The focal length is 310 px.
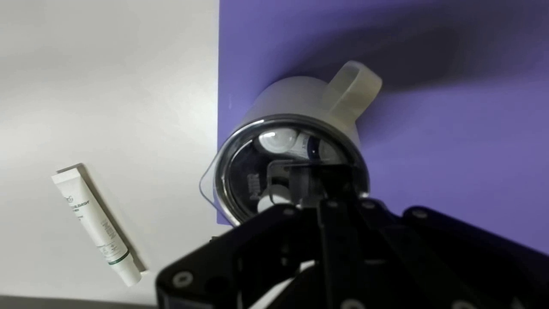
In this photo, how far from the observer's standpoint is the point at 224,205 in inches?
7.26

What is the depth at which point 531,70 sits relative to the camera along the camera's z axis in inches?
8.71

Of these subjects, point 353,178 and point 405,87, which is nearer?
point 353,178

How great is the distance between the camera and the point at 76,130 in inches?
11.57

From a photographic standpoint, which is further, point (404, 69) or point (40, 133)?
point (40, 133)

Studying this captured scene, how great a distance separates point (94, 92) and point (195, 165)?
107 mm

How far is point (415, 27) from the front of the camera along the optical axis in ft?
0.719

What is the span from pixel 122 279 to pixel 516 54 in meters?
0.414

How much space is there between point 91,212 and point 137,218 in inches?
1.70

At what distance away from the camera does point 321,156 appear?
17.1 cm

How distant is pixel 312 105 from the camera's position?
0.172 m

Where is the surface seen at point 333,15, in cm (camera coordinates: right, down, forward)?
(4.0, -9.9, 22.2)

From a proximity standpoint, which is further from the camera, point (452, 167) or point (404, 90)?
point (452, 167)

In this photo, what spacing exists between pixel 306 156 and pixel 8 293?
485 mm

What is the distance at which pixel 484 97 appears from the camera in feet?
0.764

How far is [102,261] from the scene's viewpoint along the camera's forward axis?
0.368 metres

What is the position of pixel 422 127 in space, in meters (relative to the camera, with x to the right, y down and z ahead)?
(0.115, -0.023, 0.249)
